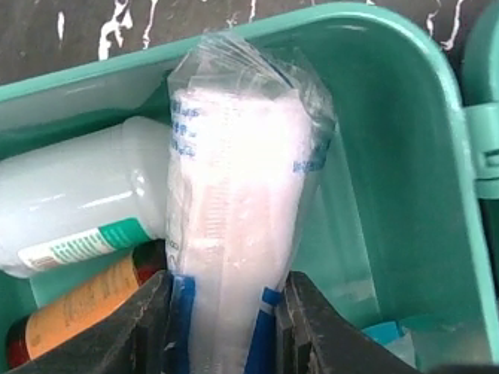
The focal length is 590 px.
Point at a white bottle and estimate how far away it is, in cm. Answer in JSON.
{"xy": [85, 197], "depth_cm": 19.7}
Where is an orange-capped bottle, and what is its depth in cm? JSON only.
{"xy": [102, 294], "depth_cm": 20.8}
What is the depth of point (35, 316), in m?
0.218
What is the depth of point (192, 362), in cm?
12.6
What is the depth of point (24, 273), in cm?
21.2
